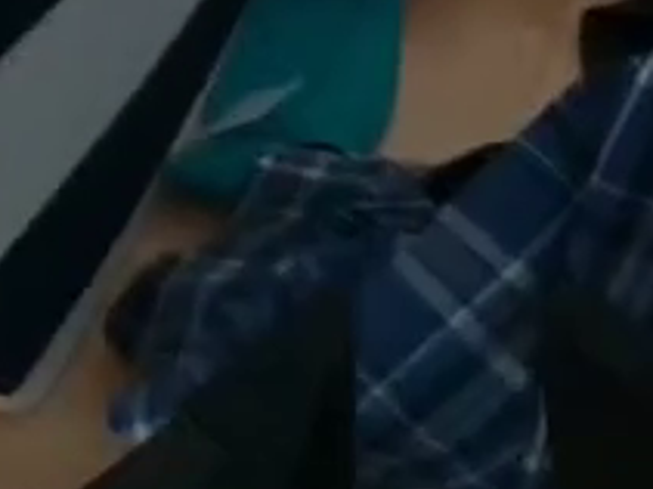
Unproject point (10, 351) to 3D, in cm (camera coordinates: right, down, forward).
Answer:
(-9.3, 3.1, 30.3)

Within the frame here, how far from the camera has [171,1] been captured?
11.89 inches

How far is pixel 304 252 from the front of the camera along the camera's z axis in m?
0.29

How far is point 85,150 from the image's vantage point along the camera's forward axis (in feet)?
0.95

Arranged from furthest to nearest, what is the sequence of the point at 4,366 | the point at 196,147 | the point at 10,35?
1. the point at 196,147
2. the point at 4,366
3. the point at 10,35

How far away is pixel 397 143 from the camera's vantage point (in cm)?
38.8

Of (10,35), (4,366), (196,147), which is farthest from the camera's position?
(196,147)

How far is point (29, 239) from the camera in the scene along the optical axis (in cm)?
28.2

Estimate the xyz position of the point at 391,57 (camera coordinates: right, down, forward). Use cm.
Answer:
(2.7, -7.8, 41.0)

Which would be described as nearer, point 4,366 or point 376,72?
point 4,366

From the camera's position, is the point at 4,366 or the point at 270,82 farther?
the point at 270,82

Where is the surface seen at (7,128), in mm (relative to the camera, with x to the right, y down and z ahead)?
(-77, -28, 243)

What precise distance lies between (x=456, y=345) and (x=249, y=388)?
0.17m

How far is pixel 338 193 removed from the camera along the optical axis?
0.34 m

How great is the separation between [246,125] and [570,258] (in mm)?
176

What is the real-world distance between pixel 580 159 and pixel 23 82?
5.33 inches

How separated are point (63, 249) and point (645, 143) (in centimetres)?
18.0

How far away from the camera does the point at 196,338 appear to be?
29.0 cm

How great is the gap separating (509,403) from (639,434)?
0.558 ft

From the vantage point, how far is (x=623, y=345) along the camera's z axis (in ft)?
0.30

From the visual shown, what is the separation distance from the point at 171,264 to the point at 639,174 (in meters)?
0.17

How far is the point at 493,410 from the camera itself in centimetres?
24.7
